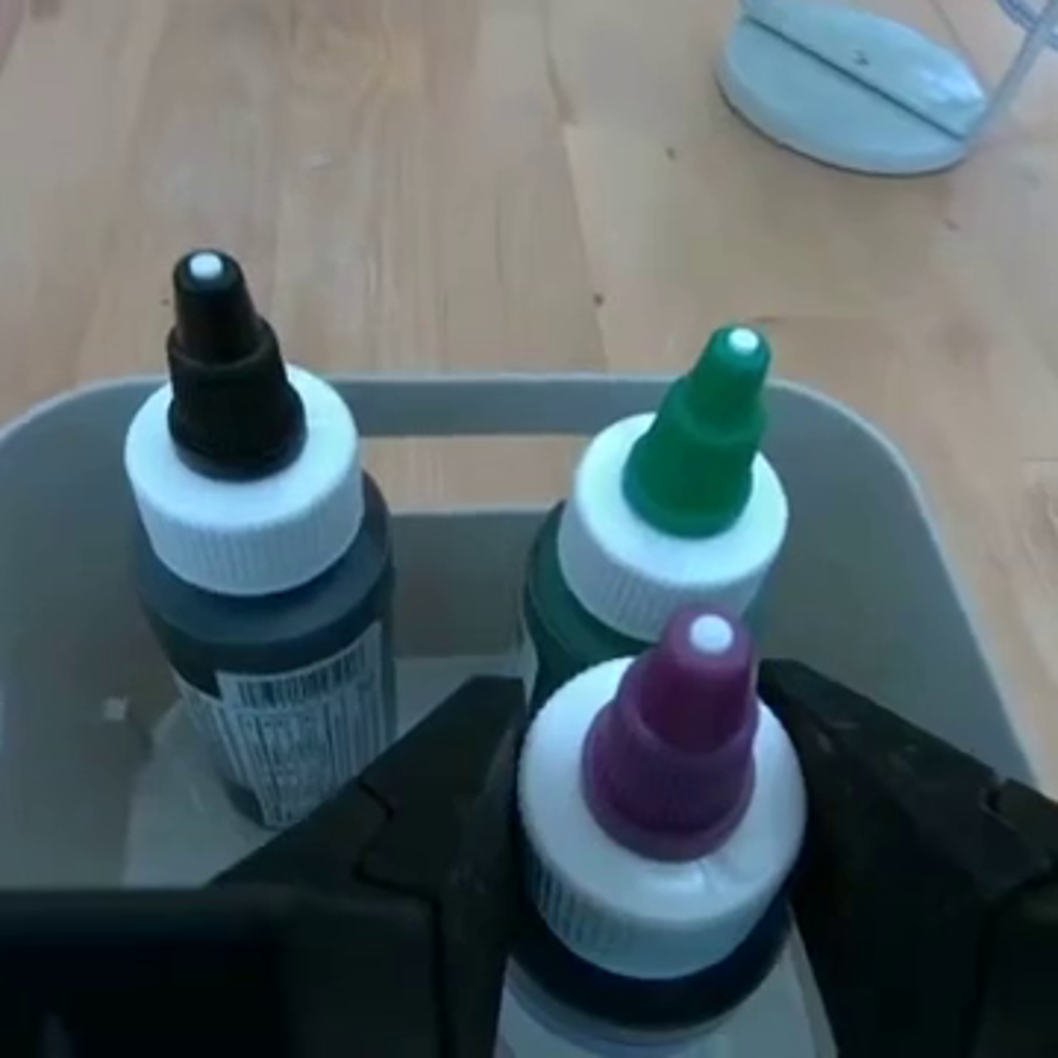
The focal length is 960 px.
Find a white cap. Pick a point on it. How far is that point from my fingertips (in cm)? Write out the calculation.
Where the fingertips would meet: at (643, 698), depth ≈ 10.9 cm
White cap: at (257, 533), depth ≈ 11.0 cm
Forward = object depth - fingertip depth = 11.0 - 10.9 = 0.1 cm
Right of the fingertips ≈ -4.4 cm
Down from the fingertips ≈ -1.9 cm
Distance = sqrt(forward^2 + right^2 + down^2) = sqrt(0.1^2 + (-4.4)^2 + (-1.9)^2) = 4.8 cm
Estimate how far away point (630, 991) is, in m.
0.089
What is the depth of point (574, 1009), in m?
0.090
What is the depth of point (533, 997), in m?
0.095
